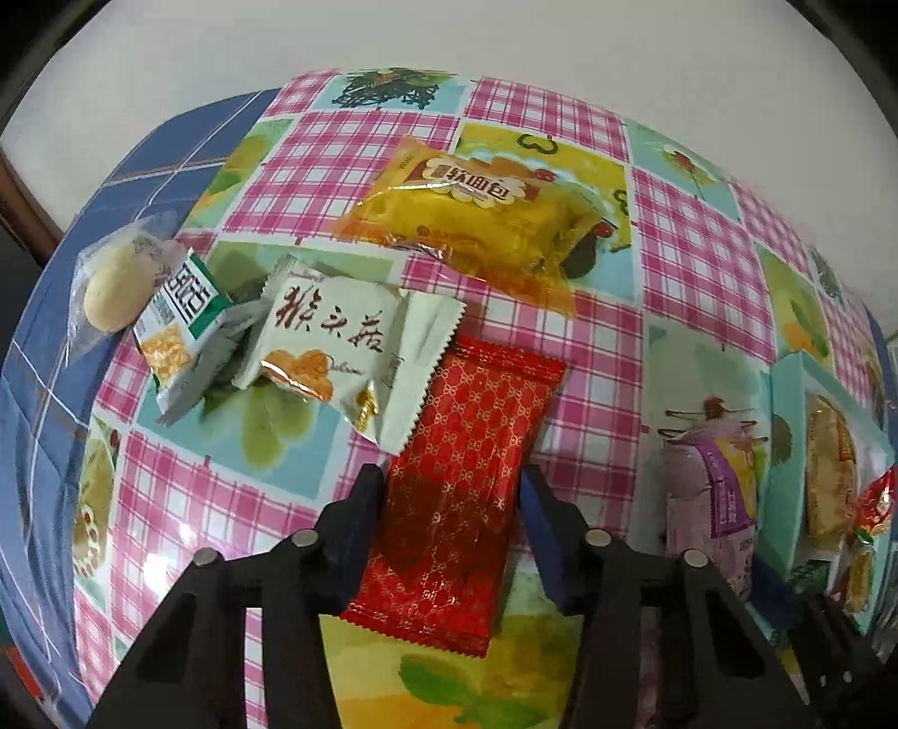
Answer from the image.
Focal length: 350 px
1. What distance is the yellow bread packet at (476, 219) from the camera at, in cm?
approximately 12.2 centimetres
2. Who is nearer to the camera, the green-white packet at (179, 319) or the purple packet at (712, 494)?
the purple packet
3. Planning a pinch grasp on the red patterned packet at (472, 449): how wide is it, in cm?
approximately 4.6 centimetres
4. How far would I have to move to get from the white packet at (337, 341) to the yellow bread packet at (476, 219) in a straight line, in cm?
approximately 7.1 centimetres
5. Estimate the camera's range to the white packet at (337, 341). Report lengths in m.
approximately 0.125 metres
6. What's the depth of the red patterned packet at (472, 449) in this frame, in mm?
approximately 120 millimetres
